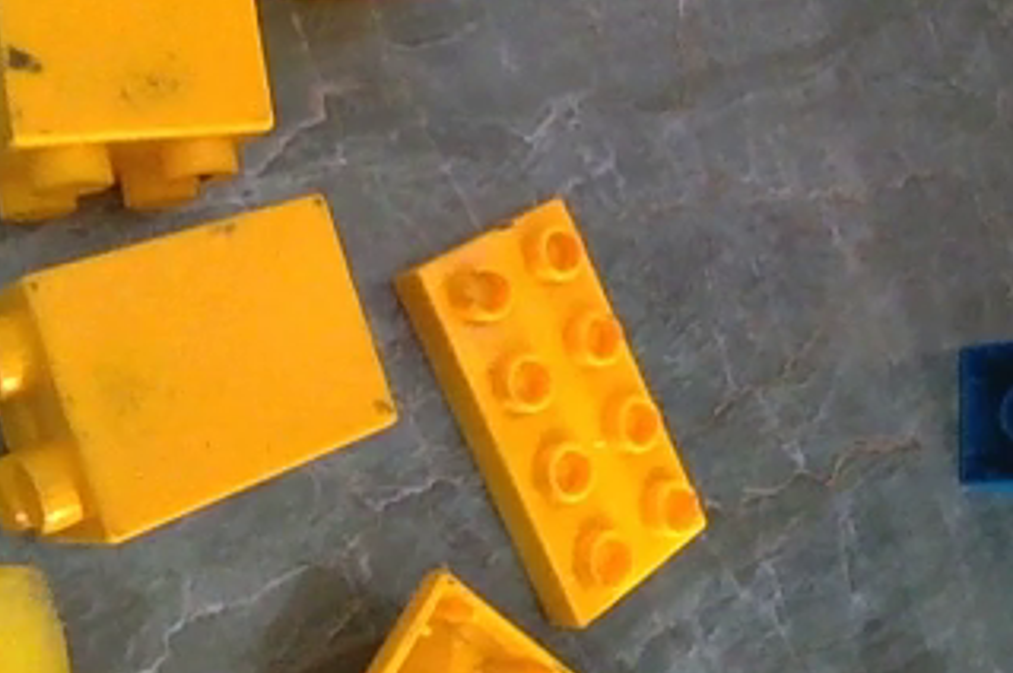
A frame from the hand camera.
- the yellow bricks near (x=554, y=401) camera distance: 20.4 centimeters
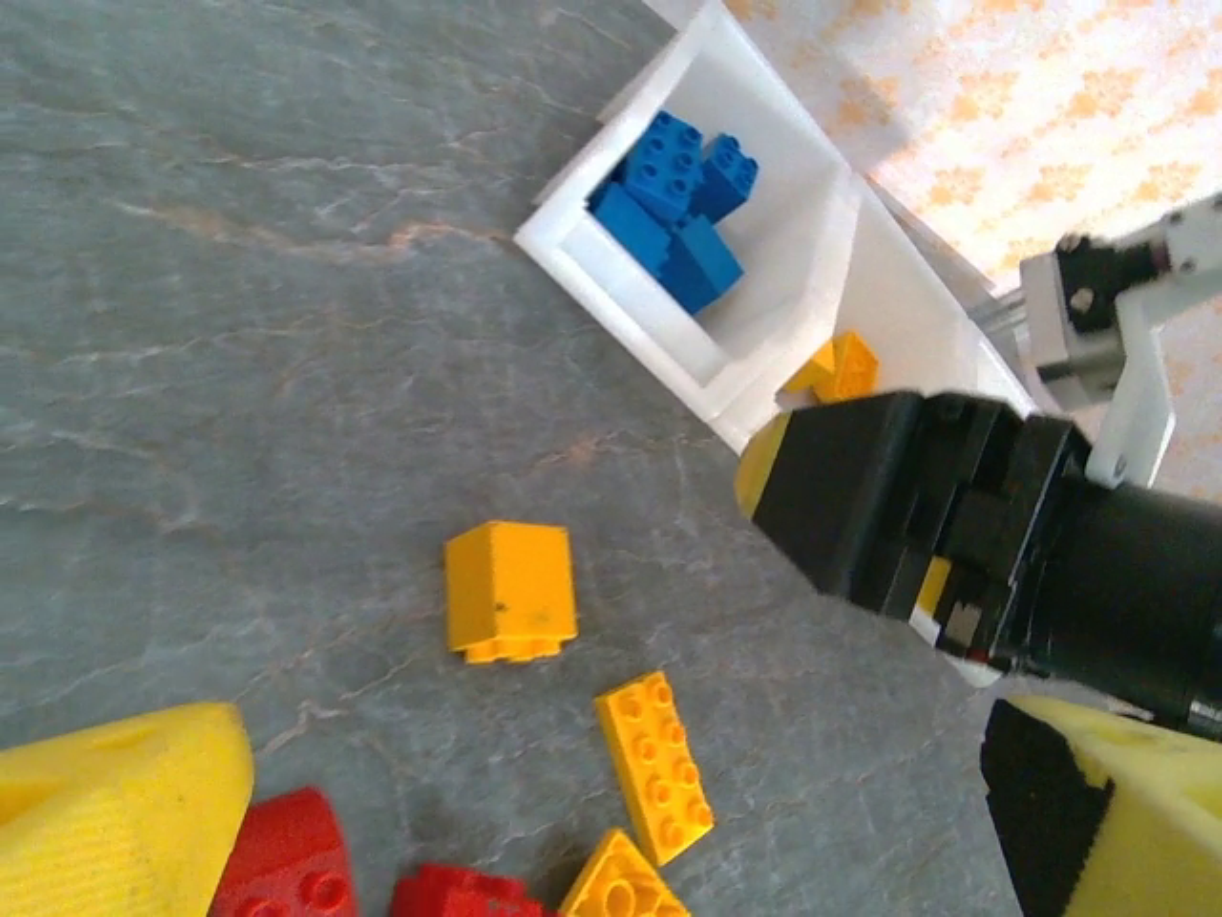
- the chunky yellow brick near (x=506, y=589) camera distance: 24.2 centimeters
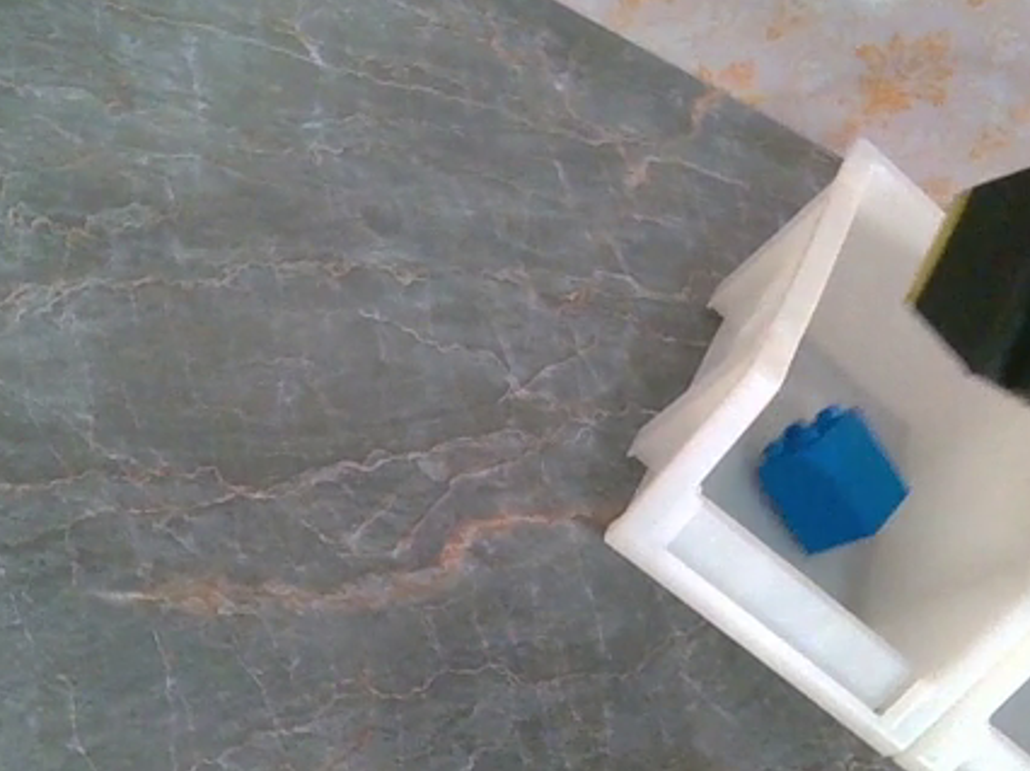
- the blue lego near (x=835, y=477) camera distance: 33.6 centimeters
